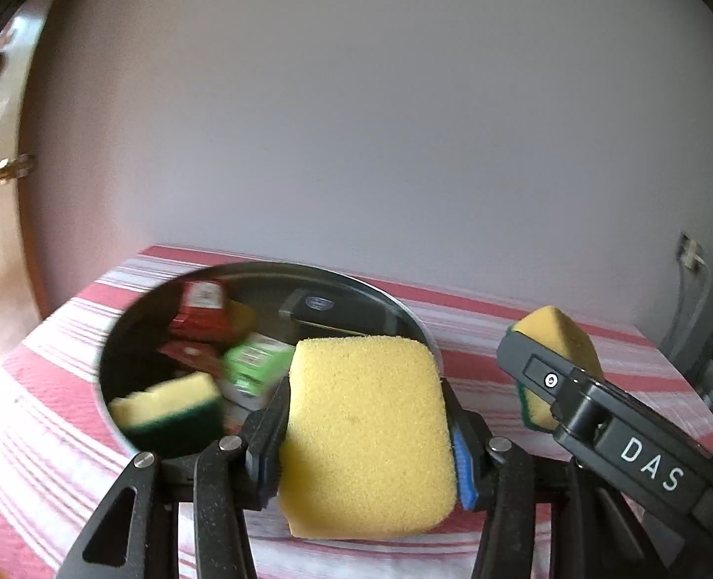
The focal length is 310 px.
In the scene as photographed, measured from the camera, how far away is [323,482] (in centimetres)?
7.7

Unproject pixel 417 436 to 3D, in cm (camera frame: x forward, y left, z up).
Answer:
(8.6, -1.9, -4.6)

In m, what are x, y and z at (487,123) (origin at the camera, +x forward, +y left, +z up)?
(0.453, -0.233, 0.301)

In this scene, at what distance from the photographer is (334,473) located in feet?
0.257

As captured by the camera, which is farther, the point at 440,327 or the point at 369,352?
the point at 440,327

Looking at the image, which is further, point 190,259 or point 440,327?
point 190,259

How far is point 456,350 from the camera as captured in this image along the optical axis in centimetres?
39.5

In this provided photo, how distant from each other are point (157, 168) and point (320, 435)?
0.606m

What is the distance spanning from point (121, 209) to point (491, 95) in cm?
76.5

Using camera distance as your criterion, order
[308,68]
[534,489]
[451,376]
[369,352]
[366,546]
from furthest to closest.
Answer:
[308,68] > [451,376] > [366,546] > [369,352] > [534,489]

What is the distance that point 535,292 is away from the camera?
2.015 feet

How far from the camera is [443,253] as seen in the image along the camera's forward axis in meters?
0.570

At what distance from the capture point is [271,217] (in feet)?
1.738

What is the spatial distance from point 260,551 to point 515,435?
26.3cm

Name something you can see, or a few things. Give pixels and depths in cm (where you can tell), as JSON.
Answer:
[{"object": "yellow sponge", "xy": [365, 435], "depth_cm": 8.7}, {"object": "round tin", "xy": [409, 316]}]

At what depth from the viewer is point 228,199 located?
1.671 feet

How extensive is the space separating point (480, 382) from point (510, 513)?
0.320 m

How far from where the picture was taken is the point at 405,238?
1.823ft
